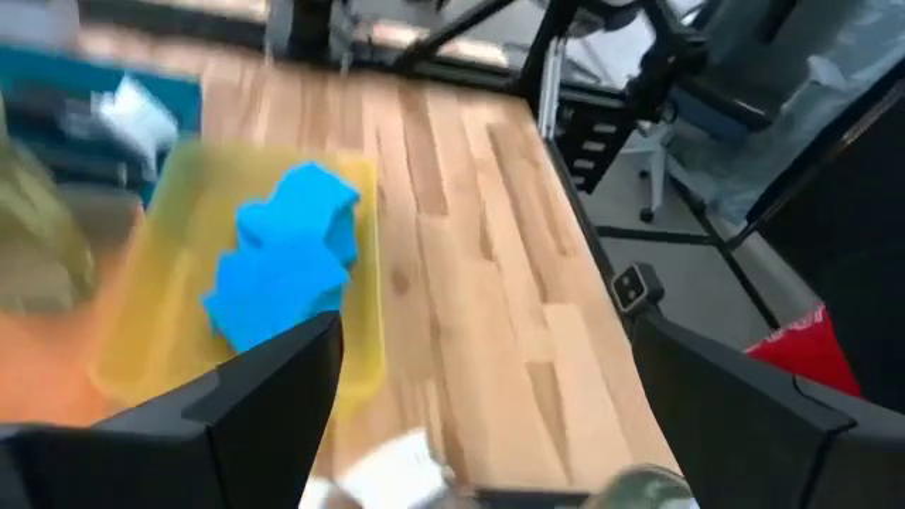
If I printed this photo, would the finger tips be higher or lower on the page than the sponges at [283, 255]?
lower

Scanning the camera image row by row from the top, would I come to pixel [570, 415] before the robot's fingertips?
no

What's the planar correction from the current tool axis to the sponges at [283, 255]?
left: 15.8 cm, down: 7.6 cm

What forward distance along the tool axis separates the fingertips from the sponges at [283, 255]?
27.1 cm

